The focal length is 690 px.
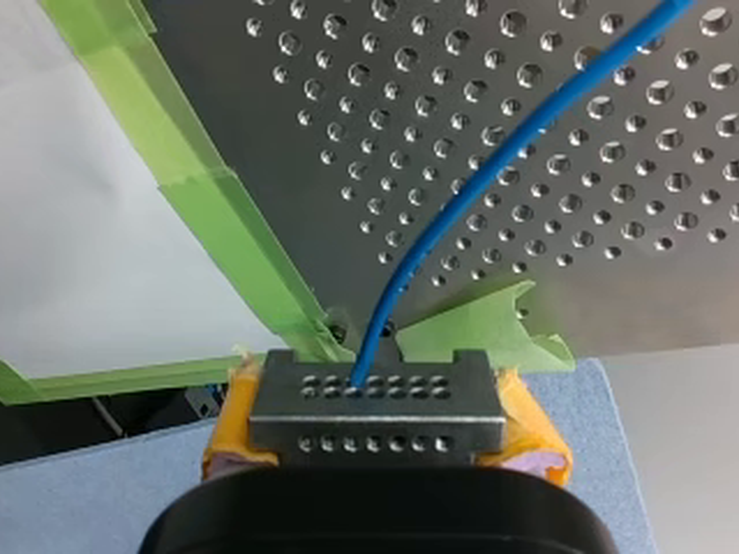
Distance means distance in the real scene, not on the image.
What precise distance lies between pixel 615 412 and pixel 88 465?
13.33 inches

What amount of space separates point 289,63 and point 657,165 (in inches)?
5.75

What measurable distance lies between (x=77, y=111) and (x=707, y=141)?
263mm

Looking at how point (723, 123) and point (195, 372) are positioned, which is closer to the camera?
point (723, 123)

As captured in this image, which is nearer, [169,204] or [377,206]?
[377,206]

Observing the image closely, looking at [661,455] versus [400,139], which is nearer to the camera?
[400,139]

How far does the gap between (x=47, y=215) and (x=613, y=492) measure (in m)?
0.368

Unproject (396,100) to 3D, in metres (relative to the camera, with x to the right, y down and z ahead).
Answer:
(0.010, -0.069, 0.274)

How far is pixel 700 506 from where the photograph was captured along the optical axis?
0.549 meters

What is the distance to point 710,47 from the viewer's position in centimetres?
23.3

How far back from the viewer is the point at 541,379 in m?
0.383

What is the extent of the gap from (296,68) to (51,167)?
0.153m

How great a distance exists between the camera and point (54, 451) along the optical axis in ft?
2.544

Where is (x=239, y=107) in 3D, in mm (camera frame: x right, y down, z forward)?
(-55, -71, 293)

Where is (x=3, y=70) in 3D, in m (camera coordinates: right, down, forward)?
(-0.163, -0.092, 0.313)

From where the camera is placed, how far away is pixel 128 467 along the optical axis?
0.459 metres

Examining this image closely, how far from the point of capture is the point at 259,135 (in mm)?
300

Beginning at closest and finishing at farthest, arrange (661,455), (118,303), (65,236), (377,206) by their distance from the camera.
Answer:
(377,206) → (65,236) → (118,303) → (661,455)

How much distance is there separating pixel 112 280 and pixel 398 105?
0.709ft

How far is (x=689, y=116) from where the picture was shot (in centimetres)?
25.2

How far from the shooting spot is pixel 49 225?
15.13 inches

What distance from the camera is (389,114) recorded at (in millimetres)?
279

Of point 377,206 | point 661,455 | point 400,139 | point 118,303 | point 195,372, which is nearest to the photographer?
point 400,139
